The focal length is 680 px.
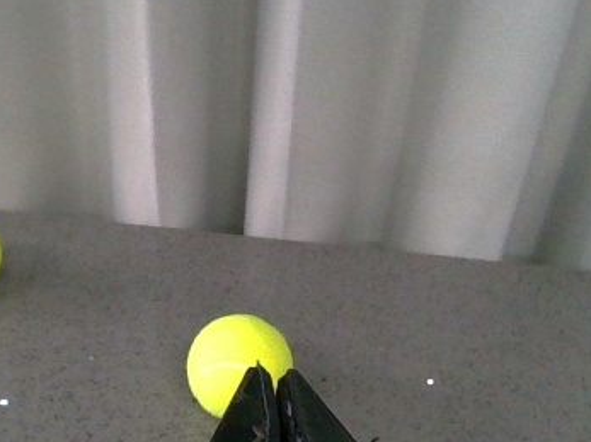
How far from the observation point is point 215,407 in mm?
411

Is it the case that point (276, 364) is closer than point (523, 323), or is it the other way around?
point (276, 364)

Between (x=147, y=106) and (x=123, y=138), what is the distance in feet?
0.16

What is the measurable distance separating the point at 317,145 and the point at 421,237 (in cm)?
13.9

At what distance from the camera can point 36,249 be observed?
0.57 metres

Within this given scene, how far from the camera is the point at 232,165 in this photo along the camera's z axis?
0.62 metres

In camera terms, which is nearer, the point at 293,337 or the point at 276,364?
the point at 276,364

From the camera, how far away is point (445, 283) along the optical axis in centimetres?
59.5

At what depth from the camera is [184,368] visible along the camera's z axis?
0.47 m

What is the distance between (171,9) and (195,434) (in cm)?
31.5

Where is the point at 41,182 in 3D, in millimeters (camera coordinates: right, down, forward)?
(-243, -37, 624)

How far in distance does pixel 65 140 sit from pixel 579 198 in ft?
1.53

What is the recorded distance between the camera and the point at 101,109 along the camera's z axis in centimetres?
58.2

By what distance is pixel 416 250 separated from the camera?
25.63 inches

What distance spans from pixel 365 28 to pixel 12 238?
0.35 m

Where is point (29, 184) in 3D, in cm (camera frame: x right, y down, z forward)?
(-25.3, -3.5, 62.0)

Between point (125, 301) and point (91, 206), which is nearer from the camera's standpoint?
point (125, 301)

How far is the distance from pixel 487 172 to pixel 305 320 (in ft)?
0.66

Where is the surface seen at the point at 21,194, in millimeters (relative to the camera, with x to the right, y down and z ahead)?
(-262, -25, 622)

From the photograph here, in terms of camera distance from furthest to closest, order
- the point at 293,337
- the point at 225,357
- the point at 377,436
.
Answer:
1. the point at 293,337
2. the point at 377,436
3. the point at 225,357

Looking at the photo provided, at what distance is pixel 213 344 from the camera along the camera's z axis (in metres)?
0.41

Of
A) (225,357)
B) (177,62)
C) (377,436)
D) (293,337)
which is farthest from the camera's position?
(177,62)

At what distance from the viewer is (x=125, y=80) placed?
0.55 metres
